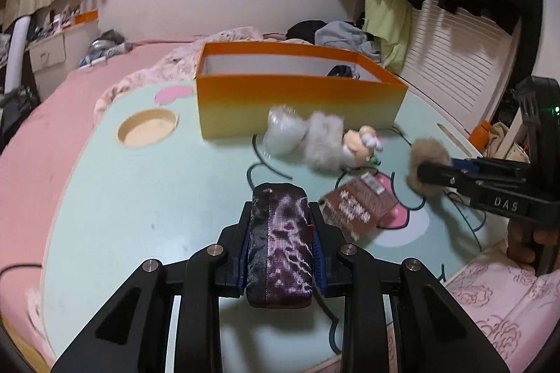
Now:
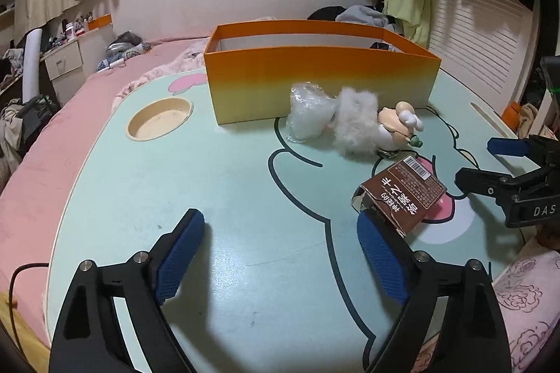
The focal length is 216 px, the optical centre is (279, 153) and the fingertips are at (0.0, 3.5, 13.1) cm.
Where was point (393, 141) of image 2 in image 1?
[355, 160]
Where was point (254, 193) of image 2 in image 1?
[235, 201]
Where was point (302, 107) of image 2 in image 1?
[277, 128]
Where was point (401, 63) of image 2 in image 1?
[369, 90]
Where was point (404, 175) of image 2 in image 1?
[360, 189]
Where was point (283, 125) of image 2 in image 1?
[260, 142]
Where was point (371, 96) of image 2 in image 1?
[338, 120]
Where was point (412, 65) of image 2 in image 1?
[380, 92]
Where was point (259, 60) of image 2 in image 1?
[244, 84]
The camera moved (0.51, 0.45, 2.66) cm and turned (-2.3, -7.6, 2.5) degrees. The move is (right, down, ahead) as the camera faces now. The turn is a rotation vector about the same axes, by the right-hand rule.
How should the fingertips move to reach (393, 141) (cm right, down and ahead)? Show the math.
In image 1: (355, 160)
Lens distortion: too large to triangulate
Depth by eye ≈ 14.6 cm
Right of the camera ≈ 8.6 cm
Down from the camera ≈ -0.9 cm
Offset = (right, down, depth) - fingertips = (8.6, -0.9, 14.6) - (0.0, 3.5, 13.1) = (8.6, -4.4, 1.5) cm
If I closed now, would that point be between the fingertips? no
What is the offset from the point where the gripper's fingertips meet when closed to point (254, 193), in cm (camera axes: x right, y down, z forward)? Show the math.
In image 1: (235, 201)
Lens distortion: too large to triangulate
Depth by eye ≈ 13.6 cm
Right of the camera = (x - centre x) × depth / focal length = (254 - 279) × 13.6 / 216 = -1.6 cm
Down from the camera = (y - centre y) × depth / focal length = (193 - 153) × 13.6 / 216 = 2.5 cm
Offset = (right, down, depth) - fingertips = (-1.6, 2.5, 13.6) - (0.0, 3.5, 13.1) = (-1.6, -1.0, 0.5) cm
If I closed now, would that point be between the fingertips? maybe
